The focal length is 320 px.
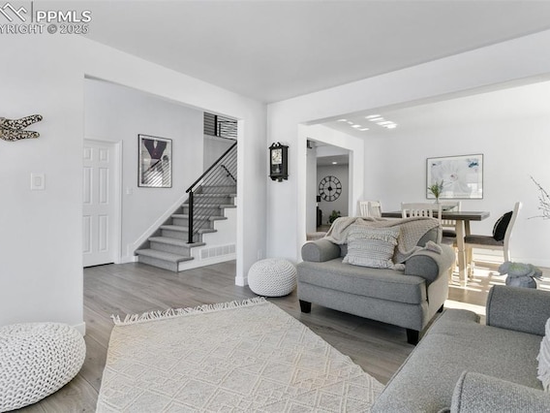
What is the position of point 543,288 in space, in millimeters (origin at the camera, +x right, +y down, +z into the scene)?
(3137, 954, 3628)

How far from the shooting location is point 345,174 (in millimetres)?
11476

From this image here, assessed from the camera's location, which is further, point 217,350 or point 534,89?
point 534,89

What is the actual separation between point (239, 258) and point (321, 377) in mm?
2318

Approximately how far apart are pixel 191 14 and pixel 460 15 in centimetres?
193

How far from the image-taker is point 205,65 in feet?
10.2

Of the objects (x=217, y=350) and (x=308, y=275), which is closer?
(x=217, y=350)

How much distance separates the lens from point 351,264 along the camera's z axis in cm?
294

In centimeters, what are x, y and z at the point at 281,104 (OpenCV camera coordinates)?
(9, -137, 423)

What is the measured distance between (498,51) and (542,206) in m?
3.48

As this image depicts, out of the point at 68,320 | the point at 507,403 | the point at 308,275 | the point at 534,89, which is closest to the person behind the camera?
the point at 507,403

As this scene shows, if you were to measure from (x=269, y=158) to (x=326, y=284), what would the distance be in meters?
2.07

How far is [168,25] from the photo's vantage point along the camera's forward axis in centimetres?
242

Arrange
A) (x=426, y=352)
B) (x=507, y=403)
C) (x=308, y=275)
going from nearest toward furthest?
(x=507, y=403) → (x=426, y=352) → (x=308, y=275)

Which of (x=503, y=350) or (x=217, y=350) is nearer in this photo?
(x=503, y=350)

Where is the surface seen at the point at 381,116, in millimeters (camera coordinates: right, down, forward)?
(1718, -1450, 5071)

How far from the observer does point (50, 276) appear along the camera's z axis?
7.81 ft

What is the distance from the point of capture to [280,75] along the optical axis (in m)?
3.35

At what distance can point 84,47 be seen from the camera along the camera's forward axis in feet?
8.35

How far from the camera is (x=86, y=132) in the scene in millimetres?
4760

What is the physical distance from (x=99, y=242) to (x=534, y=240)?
6897 mm

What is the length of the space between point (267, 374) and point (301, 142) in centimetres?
291

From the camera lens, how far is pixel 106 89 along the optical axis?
502 cm
